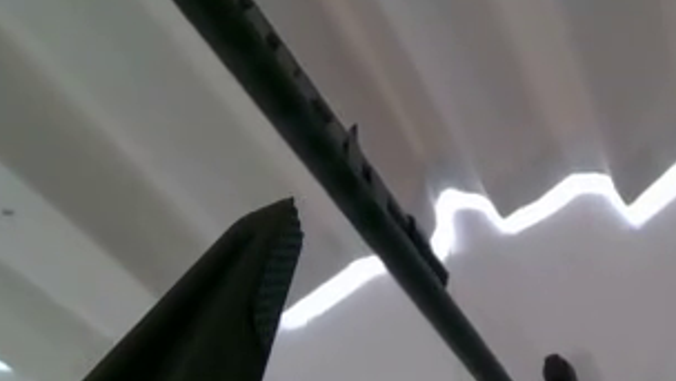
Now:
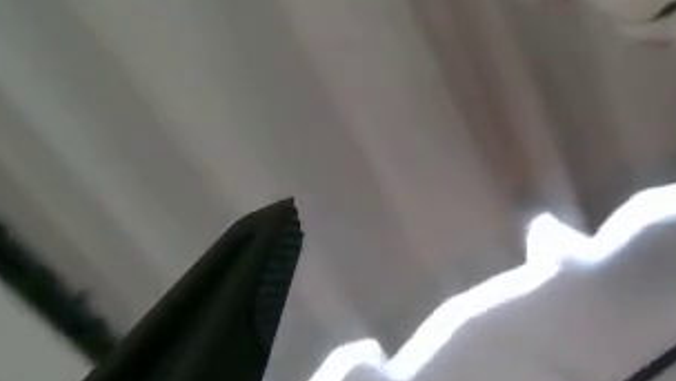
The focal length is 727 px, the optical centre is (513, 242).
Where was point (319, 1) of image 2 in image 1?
out of view
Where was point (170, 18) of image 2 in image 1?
out of view
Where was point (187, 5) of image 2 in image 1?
out of view
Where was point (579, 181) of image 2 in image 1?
out of view
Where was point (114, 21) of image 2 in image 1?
out of view
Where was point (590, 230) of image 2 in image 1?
out of view
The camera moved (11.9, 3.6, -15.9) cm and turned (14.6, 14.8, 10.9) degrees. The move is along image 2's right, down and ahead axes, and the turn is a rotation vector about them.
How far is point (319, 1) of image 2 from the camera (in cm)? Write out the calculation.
Same point in image 1: out of view, so can't triangulate
Depth by eye ~ 91.5 cm
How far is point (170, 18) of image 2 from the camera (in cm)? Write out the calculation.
Same point in image 1: out of view, so can't triangulate
Depth by eye ~ 84.9 cm
